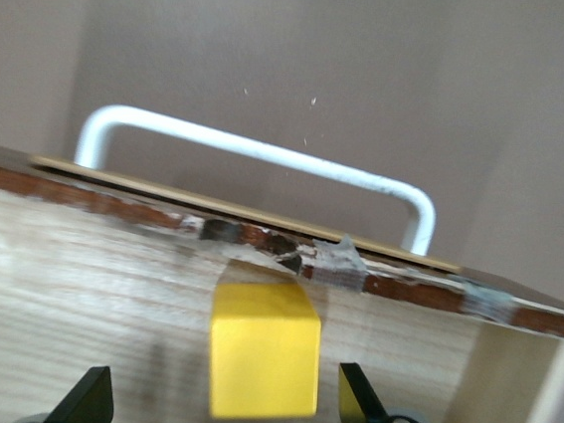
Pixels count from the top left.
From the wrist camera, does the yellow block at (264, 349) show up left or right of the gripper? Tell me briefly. Relative to the end effector, the yellow block at (264, 349) falls on the right.
